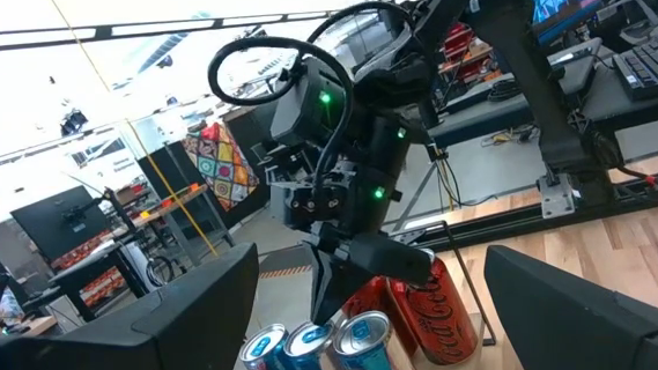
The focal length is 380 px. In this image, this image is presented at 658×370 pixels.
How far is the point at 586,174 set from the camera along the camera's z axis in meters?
0.59

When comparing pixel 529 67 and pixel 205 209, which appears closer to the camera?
pixel 529 67

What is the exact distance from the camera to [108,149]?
4.76 meters

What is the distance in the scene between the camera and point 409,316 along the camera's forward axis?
0.40 meters

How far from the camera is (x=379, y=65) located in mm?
356

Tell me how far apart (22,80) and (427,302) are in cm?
535.8

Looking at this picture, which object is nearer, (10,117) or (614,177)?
(614,177)

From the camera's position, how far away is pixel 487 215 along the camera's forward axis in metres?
0.75

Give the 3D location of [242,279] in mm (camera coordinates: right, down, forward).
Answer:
(-21, 23, 93)

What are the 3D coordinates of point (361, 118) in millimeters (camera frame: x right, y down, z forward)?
(29, -58, 330)

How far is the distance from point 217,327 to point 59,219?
3366mm

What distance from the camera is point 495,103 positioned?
1046 millimetres

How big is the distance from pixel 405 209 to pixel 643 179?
2.84m

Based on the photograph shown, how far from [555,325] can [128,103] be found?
5.62 metres

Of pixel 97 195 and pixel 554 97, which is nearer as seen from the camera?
pixel 554 97

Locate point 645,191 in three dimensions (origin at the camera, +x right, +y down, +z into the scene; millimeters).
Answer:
(496, 10, 567)

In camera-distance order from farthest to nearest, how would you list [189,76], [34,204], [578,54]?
[189,76]
[34,204]
[578,54]

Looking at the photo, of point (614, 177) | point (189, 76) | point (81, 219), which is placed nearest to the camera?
point (614, 177)

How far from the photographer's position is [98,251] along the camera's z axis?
9.668ft

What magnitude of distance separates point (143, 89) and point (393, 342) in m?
5.53

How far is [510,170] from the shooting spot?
304.2cm

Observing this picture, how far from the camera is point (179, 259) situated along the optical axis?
14.059 ft

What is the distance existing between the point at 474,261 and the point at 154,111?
5283 mm
